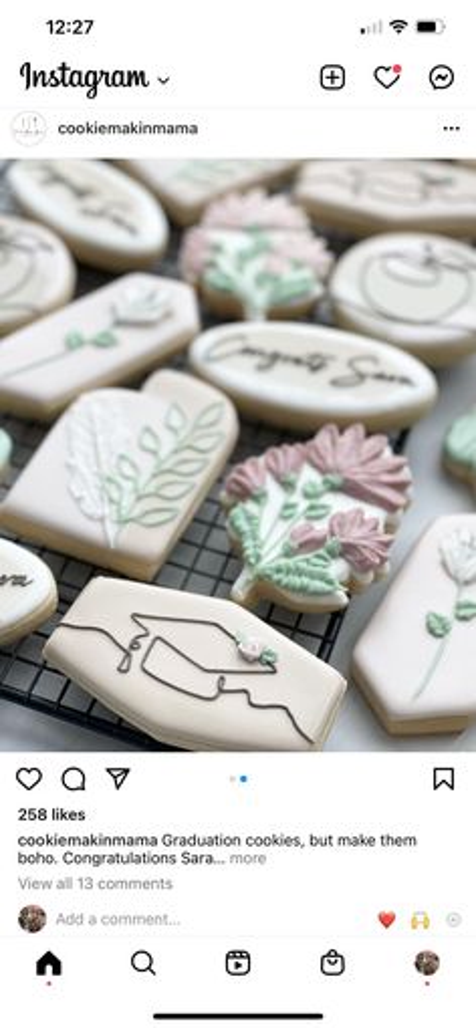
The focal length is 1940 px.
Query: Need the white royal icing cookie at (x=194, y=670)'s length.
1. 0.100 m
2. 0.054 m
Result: 1.
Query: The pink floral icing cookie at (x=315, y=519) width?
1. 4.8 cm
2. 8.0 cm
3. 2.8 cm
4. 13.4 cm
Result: 2.
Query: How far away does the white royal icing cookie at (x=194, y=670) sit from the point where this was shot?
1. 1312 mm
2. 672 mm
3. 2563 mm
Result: 2.
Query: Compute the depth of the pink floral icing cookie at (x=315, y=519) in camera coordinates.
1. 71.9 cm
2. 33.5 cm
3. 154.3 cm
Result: 1.
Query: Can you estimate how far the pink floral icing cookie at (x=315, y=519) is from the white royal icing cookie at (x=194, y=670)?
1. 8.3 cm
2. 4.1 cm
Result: 1.
